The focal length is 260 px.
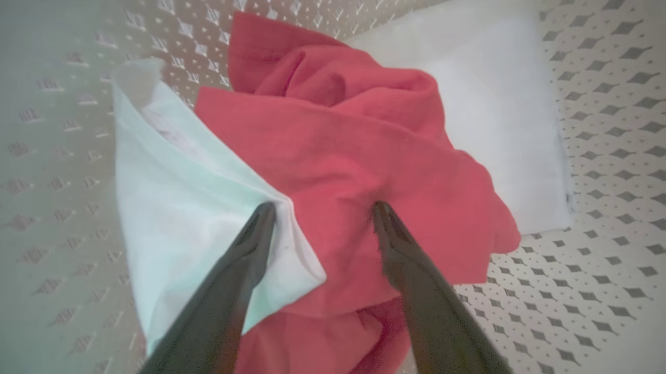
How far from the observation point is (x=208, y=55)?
115mm

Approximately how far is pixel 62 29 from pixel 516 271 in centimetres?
26.0

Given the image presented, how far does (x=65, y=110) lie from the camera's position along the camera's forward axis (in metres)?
0.088

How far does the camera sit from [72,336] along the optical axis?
9.2cm

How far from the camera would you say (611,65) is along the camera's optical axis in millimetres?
121

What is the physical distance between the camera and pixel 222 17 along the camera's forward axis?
0.338 feet

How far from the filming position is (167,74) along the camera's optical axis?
109mm

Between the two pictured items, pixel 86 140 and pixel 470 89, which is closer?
pixel 86 140

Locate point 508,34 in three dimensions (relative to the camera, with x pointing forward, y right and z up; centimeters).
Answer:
(15.3, 11.0, 9.0)

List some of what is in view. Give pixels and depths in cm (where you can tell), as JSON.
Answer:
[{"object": "perforated basket wall", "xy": [614, 155], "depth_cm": 13.7}, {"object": "white panel", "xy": [192, 208]}, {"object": "red clothing", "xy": [337, 145]}]

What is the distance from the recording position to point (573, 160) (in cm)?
15.8

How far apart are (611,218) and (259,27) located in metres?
0.224

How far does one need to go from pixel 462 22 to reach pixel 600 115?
0.096 meters

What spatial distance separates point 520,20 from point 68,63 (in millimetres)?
215

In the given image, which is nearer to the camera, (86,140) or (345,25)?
(86,140)

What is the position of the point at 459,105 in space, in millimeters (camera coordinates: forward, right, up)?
(172, 87, 49)

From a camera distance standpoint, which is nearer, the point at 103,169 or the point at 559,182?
the point at 103,169

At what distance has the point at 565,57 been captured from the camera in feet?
0.449
